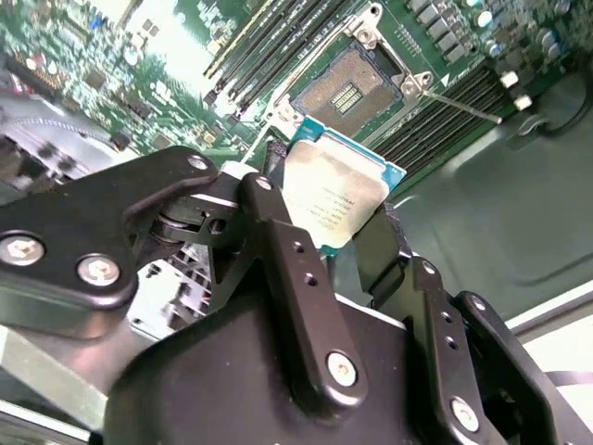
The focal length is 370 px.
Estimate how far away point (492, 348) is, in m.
0.101
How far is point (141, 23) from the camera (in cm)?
22.9
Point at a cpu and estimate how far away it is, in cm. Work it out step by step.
Location: (337, 181)
Edge pixels: (284, 164), (371, 215)
Apparent size = sqrt((371 - 284)**2 + (215 - 164)**2) = 101 px
Real size ~ 4.2 cm
Depth = focal length * real size / apparent size = 370 * 4.2 / 101 = 15.4 cm
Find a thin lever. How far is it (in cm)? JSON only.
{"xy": [463, 107], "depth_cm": 25.3}
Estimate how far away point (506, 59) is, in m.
0.231
